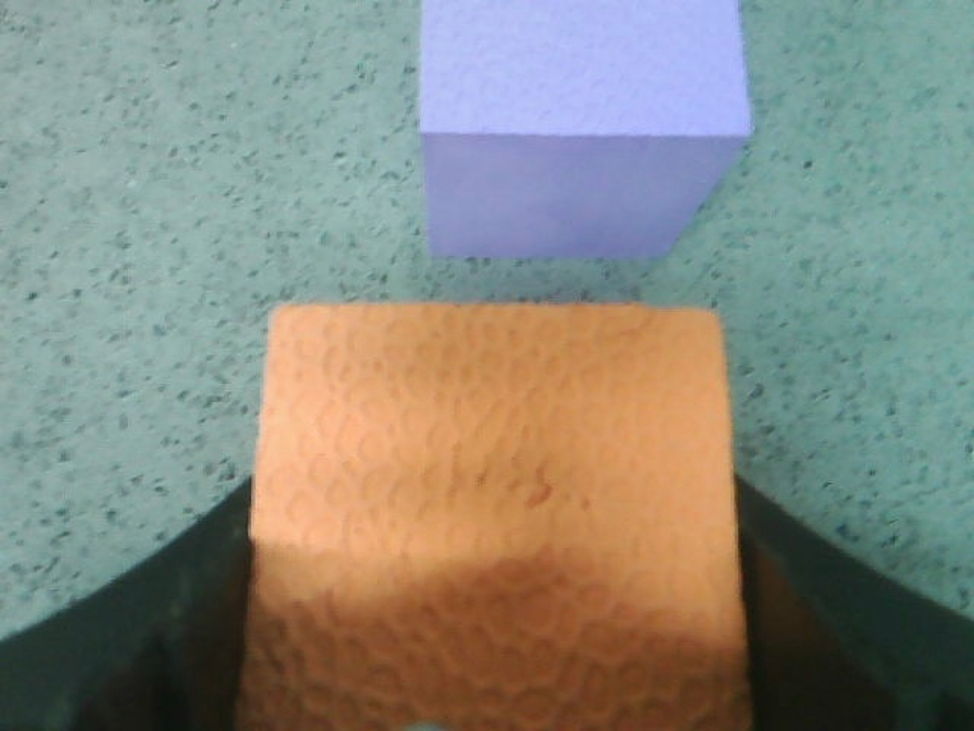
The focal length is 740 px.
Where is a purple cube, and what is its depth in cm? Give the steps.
Position in the image: (583, 122)
Edge pixels: (420, 128), (751, 128)
Size in pixels = 751 − 420 = 331 px
Real size ≈ 6.0 cm
Depth = focal length × real size ÷ size in pixels = 740 × 6.0 ÷ 331 = 13.4 cm
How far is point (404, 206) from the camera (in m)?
0.194
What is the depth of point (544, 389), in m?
0.093
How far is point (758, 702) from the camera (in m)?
0.086
